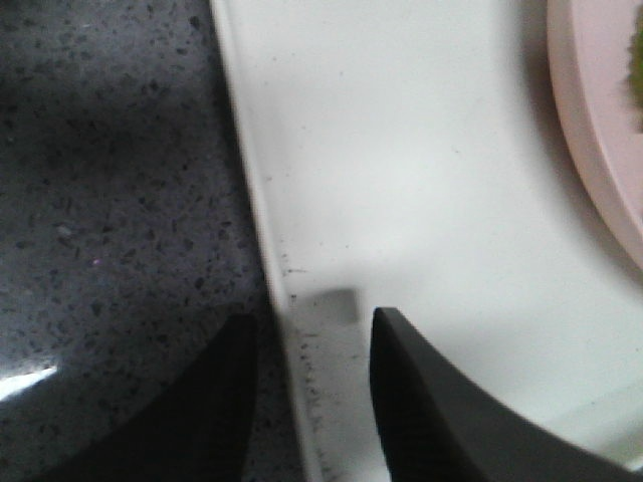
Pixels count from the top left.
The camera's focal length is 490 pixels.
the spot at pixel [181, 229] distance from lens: 12.9 cm.
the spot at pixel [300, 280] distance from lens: 13.6 cm.
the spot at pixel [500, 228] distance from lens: 16.0 cm.
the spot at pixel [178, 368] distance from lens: 12.5 cm.
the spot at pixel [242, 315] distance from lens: 11.6 cm.
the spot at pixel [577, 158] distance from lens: 15.2 cm.
